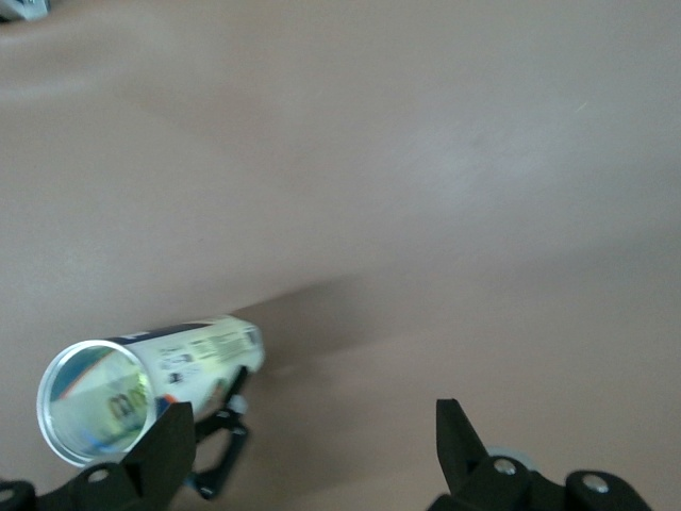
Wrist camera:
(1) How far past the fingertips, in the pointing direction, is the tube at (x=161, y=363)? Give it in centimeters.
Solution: ~9.3 centimeters
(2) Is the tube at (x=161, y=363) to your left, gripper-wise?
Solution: Yes
